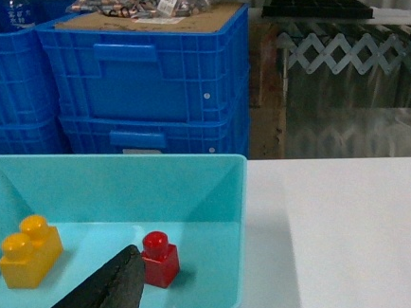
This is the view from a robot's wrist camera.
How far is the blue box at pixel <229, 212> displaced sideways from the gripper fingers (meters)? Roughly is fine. left 0.06 meters
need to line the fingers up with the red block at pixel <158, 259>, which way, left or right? left
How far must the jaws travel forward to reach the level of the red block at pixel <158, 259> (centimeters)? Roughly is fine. roughly 21 centimeters
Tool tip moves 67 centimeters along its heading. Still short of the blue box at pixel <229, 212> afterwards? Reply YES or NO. NO
